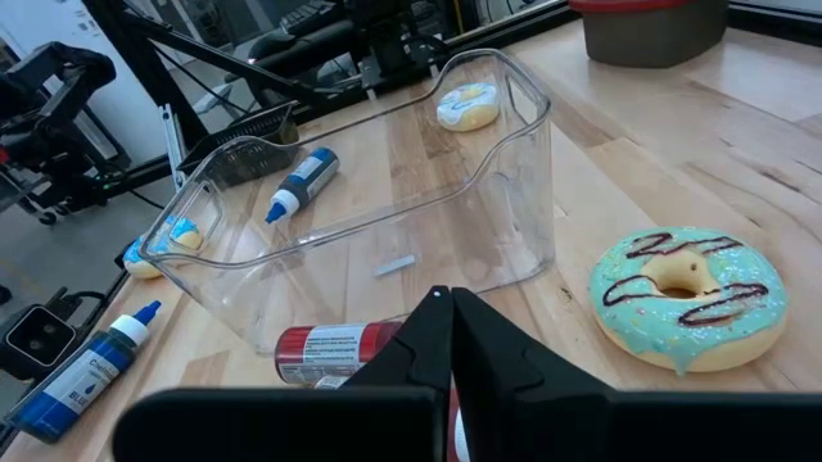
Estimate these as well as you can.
**Question:** For the blue food-colour bottle seen at (44, 416) to come early in a sideways sweep across the picture, which side should the sweep start on, left or right? Format: JSON
**Answer:** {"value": "left"}

**Question:** If a person looks straight into the lens, is the teal-iced donut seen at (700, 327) on their left side relative to the blue-capped bottle seen at (298, 190)? Format: JSON
**Answer:** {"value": "yes"}

**Question:** If I flick the blue food-colour bottle seen at (44, 416) sideways toward whichever left-or-right border of the image is closest, does it go right or left? Format: JSON
**Answer:** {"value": "left"}

**Question:** Towing the blue-capped bottle seen at (298, 190) and the teal-iced donut away from the lens together, is the teal-iced donut the trailing one? Format: JSON
**Answer:** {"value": "yes"}

**Question:** Would the teal-iced donut appear on the right or left if this photo were shown unmirrored? Format: JSON
**Answer:** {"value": "right"}

**Question:** If a ripple spread out evenly in all directions from the camera, which object would it pass second, the blue-capped bottle seen at (298, 190) or the teal-iced donut? Format: JSON
**Answer:** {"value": "the blue-capped bottle"}

